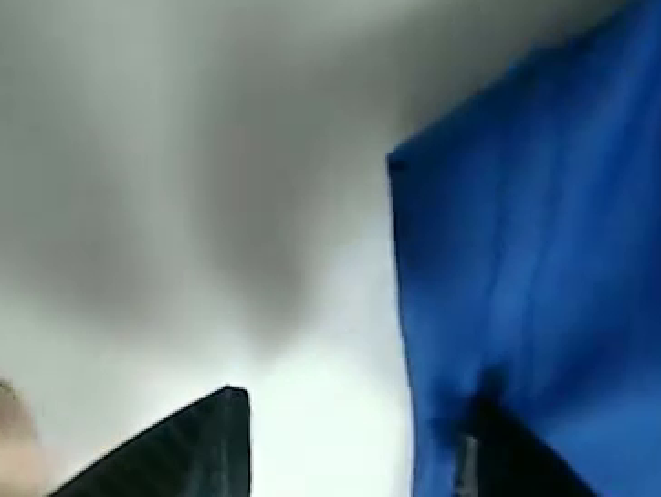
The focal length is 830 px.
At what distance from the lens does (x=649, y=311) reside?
122 mm

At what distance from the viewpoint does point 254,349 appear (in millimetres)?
128

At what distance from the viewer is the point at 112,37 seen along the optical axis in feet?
0.346

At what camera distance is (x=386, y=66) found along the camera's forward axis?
102mm

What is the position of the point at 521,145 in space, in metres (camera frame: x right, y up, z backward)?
(0.025, 0.013, -0.111)

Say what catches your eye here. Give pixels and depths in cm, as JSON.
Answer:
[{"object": "blue shirt", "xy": [641, 320], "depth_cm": 12.3}]

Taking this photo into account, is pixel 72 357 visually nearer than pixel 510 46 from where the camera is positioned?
No

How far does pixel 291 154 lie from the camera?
0.109 metres

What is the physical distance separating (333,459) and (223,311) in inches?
1.40

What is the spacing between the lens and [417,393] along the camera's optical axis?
0.126m

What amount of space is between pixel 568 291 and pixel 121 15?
7.2 centimetres

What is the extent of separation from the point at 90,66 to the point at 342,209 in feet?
0.125

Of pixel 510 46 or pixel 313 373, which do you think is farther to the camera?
pixel 313 373

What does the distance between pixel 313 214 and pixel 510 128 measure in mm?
28

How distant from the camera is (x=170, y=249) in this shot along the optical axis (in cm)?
12.0

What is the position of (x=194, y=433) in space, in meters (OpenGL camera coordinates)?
(-0.020, -0.027, -0.119)

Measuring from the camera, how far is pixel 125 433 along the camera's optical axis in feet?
0.473
